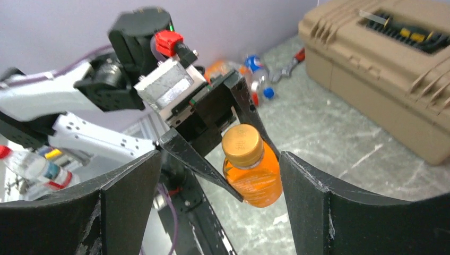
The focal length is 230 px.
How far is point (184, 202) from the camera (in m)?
0.59
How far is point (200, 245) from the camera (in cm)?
52.5
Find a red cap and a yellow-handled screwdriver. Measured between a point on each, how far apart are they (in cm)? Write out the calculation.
Red cap: at (5, 151), depth ≈ 57.7 cm
Yellow-handled screwdriver: at (414, 33), depth ≈ 44.8 cm
Difference across the image ≈ 96.3 cm
Depth difference = 57.7 - 44.8 = 12.9 cm
Total distance = sqrt(difference across the image^2 + depth difference^2) = sqrt(96.3^2 + 12.9^2) = 97.2 cm
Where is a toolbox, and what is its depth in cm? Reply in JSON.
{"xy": [384, 69], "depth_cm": 45.1}
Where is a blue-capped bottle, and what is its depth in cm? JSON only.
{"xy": [260, 87], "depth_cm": 72.0}
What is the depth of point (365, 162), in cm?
54.2
